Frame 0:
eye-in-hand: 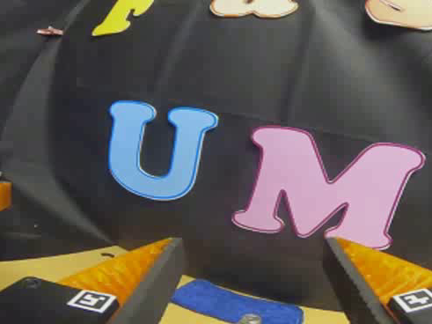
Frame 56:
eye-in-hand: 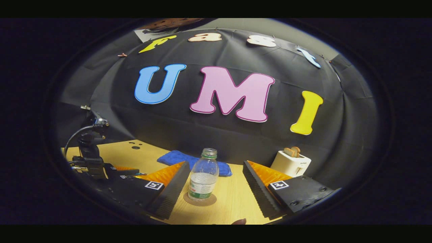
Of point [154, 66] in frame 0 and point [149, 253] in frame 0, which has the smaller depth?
point [149, 253] in frame 0
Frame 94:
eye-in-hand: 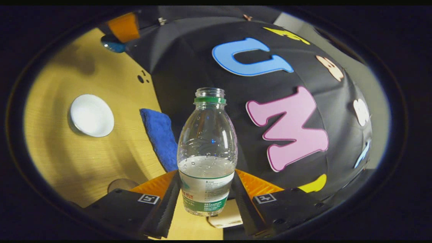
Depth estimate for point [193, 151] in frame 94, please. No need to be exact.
107 mm
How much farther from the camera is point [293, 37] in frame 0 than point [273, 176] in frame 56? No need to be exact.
564 mm
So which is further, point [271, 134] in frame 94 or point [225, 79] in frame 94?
point [225, 79] in frame 94
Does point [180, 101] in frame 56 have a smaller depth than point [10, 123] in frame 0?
yes
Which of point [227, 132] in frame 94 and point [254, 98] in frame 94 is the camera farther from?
point [254, 98] in frame 94
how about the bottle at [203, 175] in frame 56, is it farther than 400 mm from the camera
no
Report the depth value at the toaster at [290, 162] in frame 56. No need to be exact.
435 mm
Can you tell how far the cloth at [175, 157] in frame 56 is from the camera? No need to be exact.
552 mm
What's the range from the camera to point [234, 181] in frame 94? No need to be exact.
117 mm
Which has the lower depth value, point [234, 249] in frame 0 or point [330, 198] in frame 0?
point [330, 198] in frame 0
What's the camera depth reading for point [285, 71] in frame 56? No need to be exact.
496 mm
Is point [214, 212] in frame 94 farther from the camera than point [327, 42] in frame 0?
no
